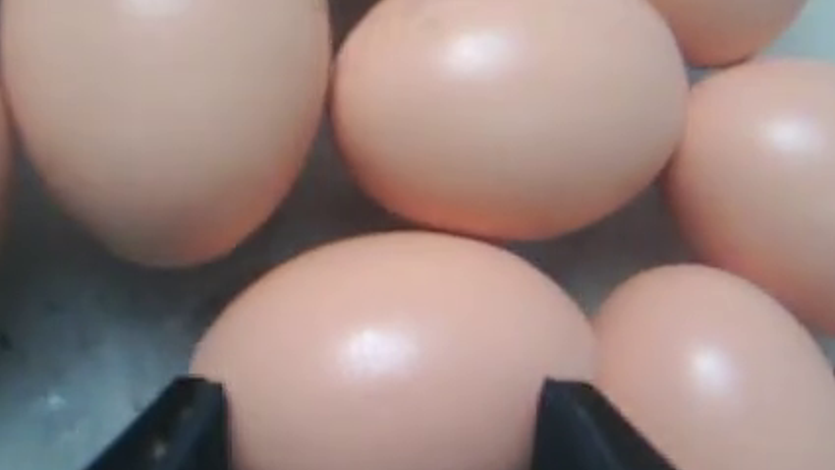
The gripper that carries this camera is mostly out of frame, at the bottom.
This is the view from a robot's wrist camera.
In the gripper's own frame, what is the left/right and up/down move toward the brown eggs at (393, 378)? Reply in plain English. For a straight-on approach to the brown eggs at (393, 378), shift the end effector 0.1 cm right and 1.2 cm up.
